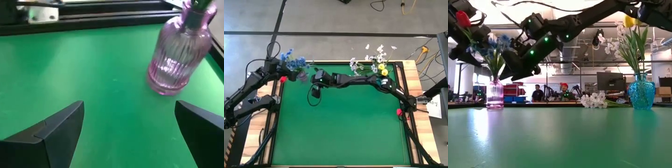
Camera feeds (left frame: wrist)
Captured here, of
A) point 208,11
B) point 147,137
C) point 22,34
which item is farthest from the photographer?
point 22,34

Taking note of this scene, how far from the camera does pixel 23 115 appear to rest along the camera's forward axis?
20.7 centimetres

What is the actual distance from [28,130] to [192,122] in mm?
84

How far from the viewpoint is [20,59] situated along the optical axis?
25.9cm

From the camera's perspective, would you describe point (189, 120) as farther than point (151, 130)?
No

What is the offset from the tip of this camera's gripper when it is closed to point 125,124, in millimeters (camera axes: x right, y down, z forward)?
(3, 38, 96)

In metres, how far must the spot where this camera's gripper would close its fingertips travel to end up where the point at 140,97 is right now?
0.12

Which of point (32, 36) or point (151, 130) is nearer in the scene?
point (151, 130)

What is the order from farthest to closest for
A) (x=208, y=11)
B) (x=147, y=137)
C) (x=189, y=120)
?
(x=147, y=137)
(x=208, y=11)
(x=189, y=120)

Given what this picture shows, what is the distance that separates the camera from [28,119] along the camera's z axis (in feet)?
0.67

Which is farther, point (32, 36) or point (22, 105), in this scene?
point (32, 36)

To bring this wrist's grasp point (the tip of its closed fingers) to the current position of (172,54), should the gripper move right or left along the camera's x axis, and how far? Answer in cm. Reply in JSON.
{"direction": "right", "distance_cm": 5.5}

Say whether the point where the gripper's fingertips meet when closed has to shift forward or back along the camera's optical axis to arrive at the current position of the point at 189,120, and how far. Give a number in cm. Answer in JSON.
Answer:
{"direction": "back", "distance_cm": 2.1}

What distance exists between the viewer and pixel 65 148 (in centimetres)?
7.7

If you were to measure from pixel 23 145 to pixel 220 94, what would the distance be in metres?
0.28

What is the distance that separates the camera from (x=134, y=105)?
0.22 metres

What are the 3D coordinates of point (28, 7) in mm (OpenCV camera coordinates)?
(-158, -145, 291)

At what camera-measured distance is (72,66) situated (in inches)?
10.05

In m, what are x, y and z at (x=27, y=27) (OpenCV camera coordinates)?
(-0.154, -0.103, 0.282)

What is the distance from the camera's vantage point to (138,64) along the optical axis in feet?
0.87

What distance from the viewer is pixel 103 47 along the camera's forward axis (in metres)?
0.28

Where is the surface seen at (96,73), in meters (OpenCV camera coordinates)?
(-0.025, -0.018, 0.251)

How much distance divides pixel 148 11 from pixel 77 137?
32.8 cm

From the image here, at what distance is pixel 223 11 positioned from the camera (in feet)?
6.49

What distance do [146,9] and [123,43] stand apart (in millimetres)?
121

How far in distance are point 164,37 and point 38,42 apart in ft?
0.74

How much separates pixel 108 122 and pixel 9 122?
0.13 m
